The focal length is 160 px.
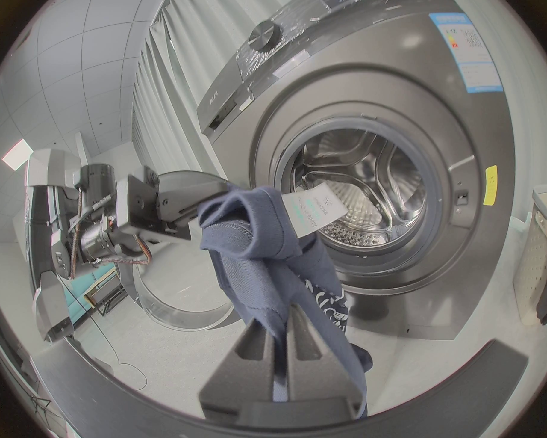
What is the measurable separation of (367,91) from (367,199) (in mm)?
425

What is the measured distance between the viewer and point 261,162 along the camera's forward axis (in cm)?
34.4

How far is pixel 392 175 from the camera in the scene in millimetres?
409

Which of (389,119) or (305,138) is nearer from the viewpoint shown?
(389,119)

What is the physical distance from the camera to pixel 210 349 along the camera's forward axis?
1.961 ft

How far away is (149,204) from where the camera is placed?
0.13 metres

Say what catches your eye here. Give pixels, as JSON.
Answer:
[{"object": "cloth", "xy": [257, 252]}]

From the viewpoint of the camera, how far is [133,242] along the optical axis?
0.13m

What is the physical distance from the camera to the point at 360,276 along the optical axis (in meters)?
0.33

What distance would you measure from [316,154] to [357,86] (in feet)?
1.32

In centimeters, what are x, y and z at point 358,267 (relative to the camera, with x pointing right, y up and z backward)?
(19.5, -11.3, -32.2)

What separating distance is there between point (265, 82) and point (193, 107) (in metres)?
1.28

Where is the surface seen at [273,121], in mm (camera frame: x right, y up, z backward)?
(-1, 186, -267)

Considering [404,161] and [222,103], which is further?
[404,161]

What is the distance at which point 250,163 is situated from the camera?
354mm

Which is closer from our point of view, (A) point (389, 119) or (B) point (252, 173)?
(A) point (389, 119)

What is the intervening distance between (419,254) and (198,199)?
1.159 ft

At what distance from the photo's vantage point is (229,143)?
1.168 feet
